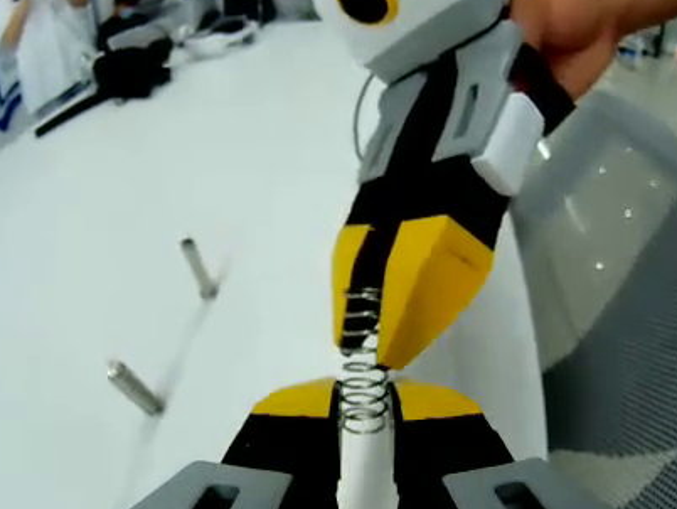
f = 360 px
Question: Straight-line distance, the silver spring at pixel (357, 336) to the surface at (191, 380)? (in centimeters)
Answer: ~16.9 cm.

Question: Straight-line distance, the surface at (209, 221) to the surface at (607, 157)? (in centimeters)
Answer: ~39.1 cm.

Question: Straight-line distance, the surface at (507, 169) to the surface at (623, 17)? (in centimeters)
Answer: ~15.3 cm.

